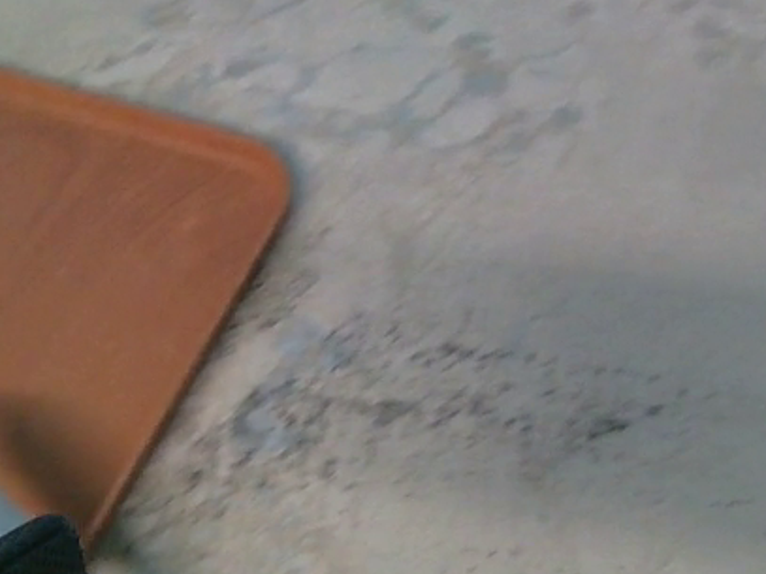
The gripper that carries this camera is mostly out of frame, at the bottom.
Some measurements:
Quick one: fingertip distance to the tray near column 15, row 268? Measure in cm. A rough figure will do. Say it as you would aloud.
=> twenty-nine centimetres
